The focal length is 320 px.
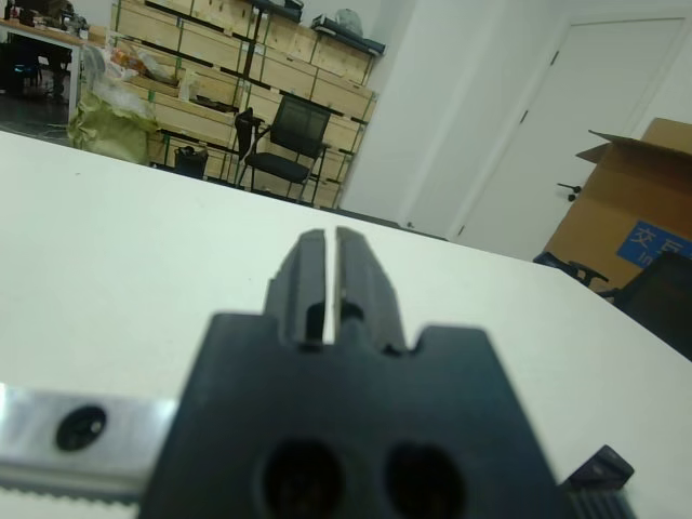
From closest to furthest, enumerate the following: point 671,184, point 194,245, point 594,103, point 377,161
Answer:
point 194,245 → point 671,184 → point 594,103 → point 377,161

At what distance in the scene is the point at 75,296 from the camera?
0.821 ft

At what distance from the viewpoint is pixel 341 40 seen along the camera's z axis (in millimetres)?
2654

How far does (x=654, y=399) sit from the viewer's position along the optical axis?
0.402 metres

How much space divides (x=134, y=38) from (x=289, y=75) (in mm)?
1171

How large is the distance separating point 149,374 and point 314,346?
0.202 meters

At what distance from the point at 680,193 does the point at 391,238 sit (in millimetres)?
1732

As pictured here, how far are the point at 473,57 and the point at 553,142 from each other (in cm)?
96.2

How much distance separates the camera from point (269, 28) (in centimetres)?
253.5

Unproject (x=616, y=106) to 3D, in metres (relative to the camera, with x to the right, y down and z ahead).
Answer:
(1.904, -1.015, 2.044)

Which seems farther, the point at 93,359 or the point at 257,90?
the point at 257,90

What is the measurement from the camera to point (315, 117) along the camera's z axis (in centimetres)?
247.3

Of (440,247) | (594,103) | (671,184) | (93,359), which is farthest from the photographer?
(594,103)

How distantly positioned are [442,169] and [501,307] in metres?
2.826

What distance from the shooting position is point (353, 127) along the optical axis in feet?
9.370

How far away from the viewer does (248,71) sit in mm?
2590

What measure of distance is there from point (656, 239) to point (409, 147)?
192.9 cm

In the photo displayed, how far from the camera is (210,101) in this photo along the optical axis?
2575 mm

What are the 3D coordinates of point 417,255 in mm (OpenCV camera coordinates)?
(171, -10, 600)

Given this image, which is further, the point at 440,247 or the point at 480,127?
the point at 480,127

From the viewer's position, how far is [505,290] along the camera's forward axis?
58.1 centimetres

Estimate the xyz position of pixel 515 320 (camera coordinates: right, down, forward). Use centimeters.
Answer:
(28.4, 9.0, 48.0)
